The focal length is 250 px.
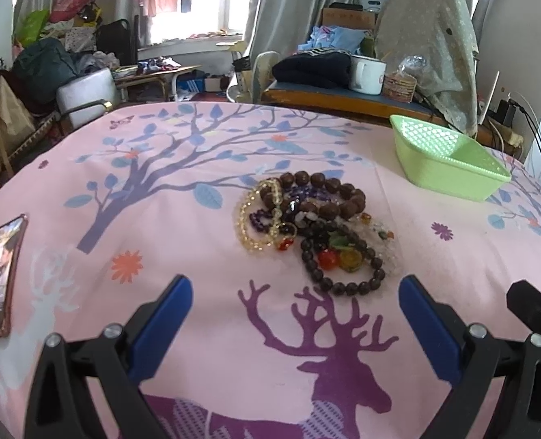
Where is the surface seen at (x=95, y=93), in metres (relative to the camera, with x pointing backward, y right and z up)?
(-1.166, -1.157, 0.784)

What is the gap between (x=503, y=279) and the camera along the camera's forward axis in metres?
0.157

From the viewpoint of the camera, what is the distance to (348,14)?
40.70 inches

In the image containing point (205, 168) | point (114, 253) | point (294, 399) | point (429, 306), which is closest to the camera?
point (429, 306)

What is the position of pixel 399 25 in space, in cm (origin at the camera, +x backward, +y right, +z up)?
(-53.4, 39.2, 62.0)

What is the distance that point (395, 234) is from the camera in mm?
209

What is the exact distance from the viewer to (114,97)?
53.65 inches

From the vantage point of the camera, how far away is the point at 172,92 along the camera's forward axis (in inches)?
55.66

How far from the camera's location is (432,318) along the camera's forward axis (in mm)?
71

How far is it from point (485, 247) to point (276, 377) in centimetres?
24.1

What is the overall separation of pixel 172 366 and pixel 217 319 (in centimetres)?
4.4

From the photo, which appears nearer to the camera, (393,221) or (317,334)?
(317,334)

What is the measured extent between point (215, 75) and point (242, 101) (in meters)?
0.827

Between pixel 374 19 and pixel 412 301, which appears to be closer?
pixel 412 301

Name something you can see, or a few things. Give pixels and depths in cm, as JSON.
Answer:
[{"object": "bed", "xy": [209, 198], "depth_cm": 24.3}]

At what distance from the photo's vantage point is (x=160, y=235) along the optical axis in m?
0.203

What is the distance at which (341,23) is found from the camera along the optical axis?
1070 mm

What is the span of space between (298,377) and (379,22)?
114.5 cm
